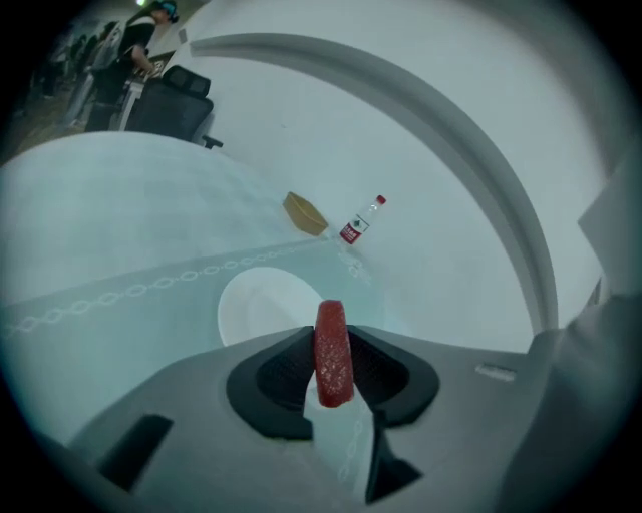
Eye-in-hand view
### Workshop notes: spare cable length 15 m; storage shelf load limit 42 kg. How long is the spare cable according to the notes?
The spare cable is 15 m long.

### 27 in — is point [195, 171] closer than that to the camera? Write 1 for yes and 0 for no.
1

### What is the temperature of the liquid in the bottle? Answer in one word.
Unknown

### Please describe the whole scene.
A wide-angle view looks past a gripper over a table with a pale cover, where a white round dish, a tan object and a clear bottle with a red cap can be seen. A white wall fills much of the background. At the upper left there is a dark office chair, with people standing beyond it.

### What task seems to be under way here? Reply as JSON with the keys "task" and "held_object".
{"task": "picking up or moving an object with a gripper", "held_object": "a reddish elongated item"}

